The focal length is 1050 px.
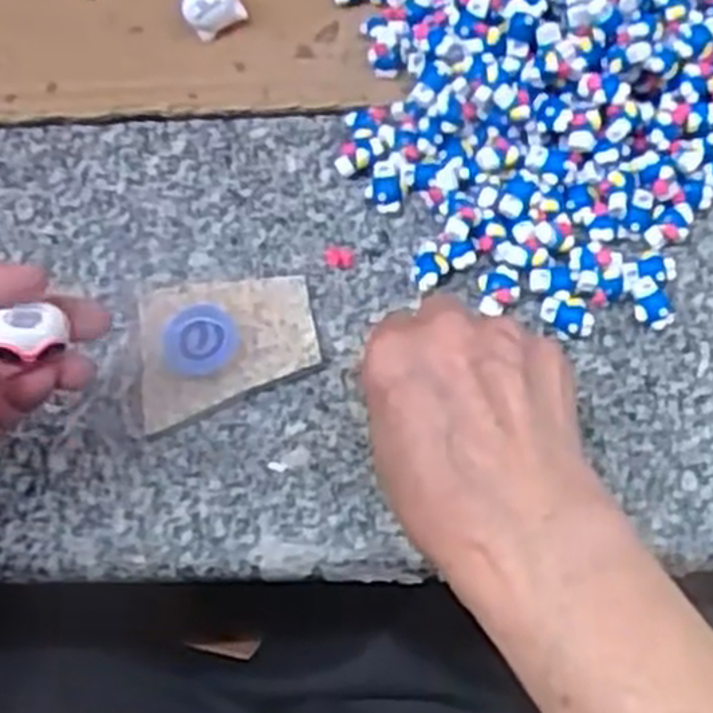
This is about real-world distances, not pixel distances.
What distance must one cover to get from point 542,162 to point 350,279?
0.098 metres

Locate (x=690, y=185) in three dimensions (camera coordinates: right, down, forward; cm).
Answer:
(14.5, -7.4, 43.9)

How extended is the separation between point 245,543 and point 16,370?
0.108 metres

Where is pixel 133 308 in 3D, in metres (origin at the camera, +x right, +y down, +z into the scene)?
(-0.095, -0.020, 0.471)

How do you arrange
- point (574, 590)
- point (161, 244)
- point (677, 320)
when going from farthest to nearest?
point (161, 244) > point (677, 320) > point (574, 590)

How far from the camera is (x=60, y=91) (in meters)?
0.520

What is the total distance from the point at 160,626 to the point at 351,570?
0.526 ft

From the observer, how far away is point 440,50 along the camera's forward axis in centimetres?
47.2

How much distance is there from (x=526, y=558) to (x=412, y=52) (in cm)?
27.1

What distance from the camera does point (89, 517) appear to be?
438mm

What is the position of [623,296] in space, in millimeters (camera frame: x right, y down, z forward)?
(113, -25, 432)

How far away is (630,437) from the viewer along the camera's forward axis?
1.356 ft

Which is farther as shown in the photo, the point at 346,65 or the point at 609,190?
the point at 346,65

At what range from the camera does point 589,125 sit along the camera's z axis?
0.439m

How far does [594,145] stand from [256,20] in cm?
18.7

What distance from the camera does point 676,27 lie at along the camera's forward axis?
1.425ft

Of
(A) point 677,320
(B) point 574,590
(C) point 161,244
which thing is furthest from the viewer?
(C) point 161,244

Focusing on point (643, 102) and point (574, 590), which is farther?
point (643, 102)

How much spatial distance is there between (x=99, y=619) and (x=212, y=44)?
0.938ft

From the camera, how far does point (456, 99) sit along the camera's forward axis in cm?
46.4

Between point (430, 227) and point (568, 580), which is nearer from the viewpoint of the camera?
point (568, 580)

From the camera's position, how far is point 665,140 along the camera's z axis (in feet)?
1.430

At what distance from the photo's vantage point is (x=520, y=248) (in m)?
0.443
